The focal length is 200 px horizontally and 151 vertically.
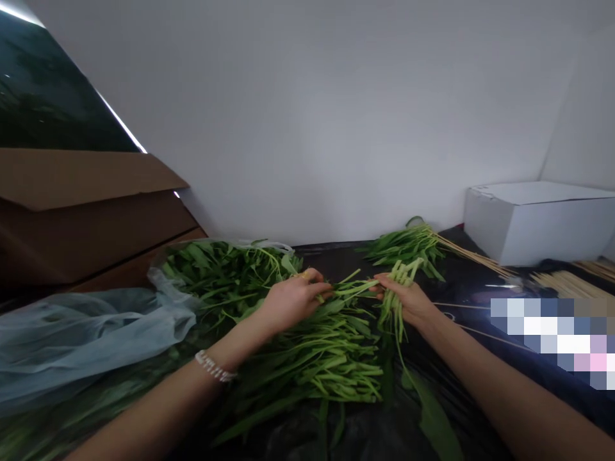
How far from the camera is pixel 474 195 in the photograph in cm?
49.3

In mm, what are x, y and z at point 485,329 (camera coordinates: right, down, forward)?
(304, 225, 288)

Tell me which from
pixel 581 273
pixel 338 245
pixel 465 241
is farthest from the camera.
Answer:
pixel 338 245

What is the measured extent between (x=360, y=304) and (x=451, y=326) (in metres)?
0.190

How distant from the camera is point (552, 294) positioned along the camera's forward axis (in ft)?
0.986

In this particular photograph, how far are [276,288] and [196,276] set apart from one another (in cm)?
27.2

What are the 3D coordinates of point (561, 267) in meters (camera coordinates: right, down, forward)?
(0.559, 0.109, 0.344)

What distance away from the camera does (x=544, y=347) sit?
0.782ft

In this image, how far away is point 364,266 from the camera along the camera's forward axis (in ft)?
1.898

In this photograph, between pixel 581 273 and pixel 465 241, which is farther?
pixel 465 241

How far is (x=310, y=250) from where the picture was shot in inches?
30.93

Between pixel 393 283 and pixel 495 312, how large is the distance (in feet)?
0.617

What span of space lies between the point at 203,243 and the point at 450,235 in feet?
2.510

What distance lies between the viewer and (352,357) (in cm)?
30.4

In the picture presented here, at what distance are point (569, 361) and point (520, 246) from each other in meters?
0.272

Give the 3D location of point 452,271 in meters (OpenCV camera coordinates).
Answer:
(0.367, 0.137, 0.444)

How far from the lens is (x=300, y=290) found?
29.8 centimetres

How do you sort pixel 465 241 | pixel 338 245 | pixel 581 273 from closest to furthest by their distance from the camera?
pixel 581 273
pixel 465 241
pixel 338 245

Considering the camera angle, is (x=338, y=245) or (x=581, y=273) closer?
(x=581, y=273)

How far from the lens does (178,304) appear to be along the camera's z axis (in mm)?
447

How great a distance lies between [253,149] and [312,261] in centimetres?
112.3

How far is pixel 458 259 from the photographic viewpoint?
0.475 m

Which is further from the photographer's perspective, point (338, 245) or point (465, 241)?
point (338, 245)
